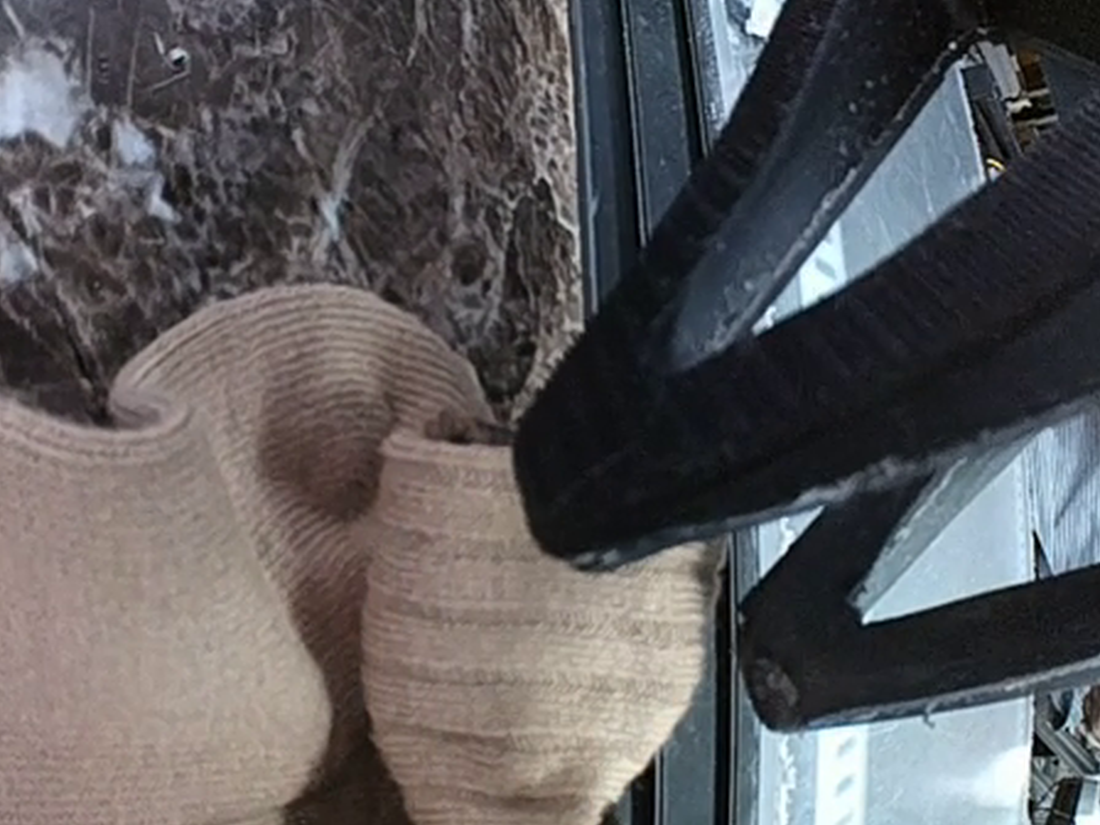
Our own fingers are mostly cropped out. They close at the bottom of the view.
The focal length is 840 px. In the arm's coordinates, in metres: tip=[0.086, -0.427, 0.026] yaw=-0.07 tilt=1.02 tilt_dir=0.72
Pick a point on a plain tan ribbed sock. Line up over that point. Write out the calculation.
Plain tan ribbed sock: at (55, 673)
Where the gripper would land: (448, 800)
Gap right in the image ≈ -0.054 m
Gap up in the image ≈ 0.021 m
Image right, in the arm's axes = (cos(yaw), sin(yaw)) = (cos(-0.07), sin(-0.07)) = (0.998, -0.070)
Image up, in the arm's axes = (-sin(yaw), cos(yaw)) = (0.070, 0.998)
Move = gap right * image right + gap up * image up = -0.054 * (0.998, -0.070) + 0.021 * (0.070, 0.998) = (-0.052, 0.025) m
New position = tip + move = (0.086, -0.427) + (-0.052, 0.025) = (0.034, -0.402) m
Length of the move = sqrt((-0.052)^2 + 0.025^2) = 0.058 m
Lined up already (within 0.02 m)? 0.058 >= 0.02, so no
